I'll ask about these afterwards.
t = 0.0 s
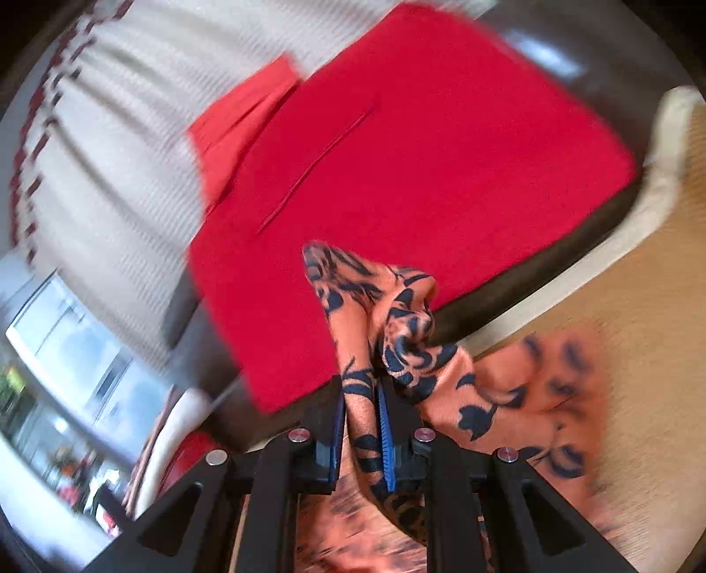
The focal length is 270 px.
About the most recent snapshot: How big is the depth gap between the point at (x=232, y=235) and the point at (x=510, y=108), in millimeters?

293 mm

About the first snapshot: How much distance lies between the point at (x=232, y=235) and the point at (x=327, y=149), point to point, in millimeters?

311 mm

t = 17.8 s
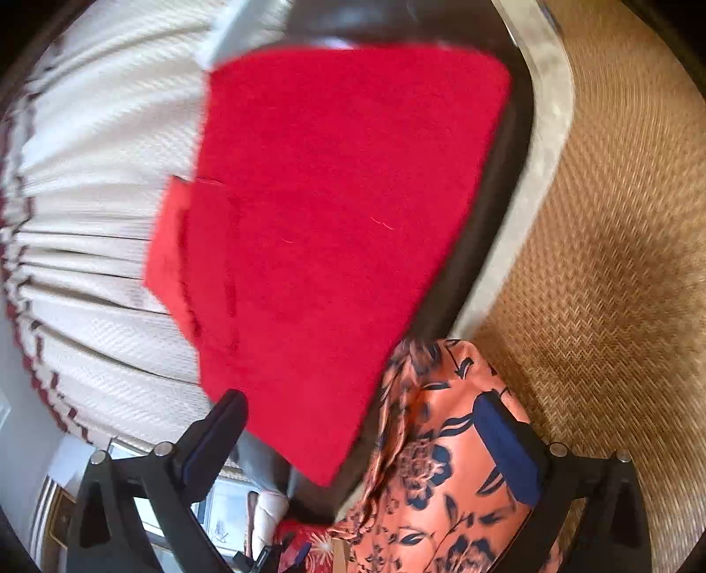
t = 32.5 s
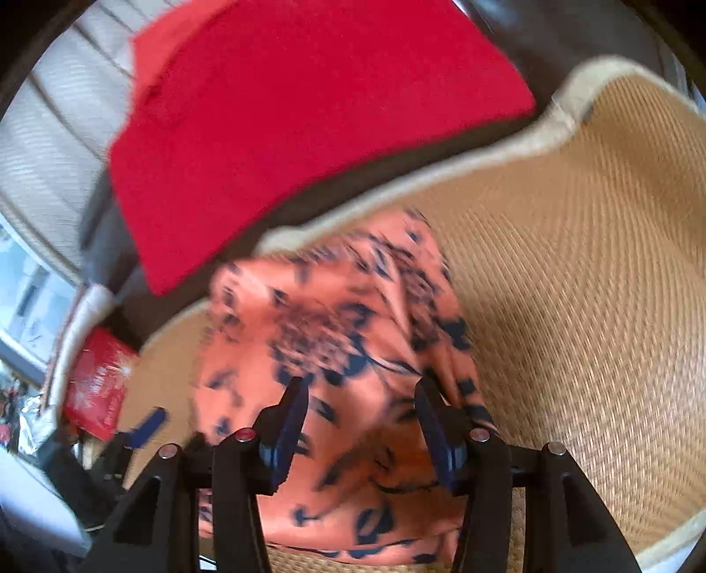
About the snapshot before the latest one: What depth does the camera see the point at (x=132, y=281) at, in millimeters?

739 mm

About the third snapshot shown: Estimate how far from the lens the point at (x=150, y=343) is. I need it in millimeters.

616 mm

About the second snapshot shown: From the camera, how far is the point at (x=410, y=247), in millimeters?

288 mm

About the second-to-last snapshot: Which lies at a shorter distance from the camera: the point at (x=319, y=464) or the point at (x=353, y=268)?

the point at (x=353, y=268)

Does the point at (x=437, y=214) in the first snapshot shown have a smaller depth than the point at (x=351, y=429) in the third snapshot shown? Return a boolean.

false

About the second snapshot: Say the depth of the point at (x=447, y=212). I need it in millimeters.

257 mm

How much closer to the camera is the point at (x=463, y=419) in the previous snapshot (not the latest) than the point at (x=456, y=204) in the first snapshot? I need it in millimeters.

189 mm

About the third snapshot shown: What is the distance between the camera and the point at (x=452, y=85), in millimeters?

273 mm

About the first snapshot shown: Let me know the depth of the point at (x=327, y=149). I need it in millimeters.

452 mm

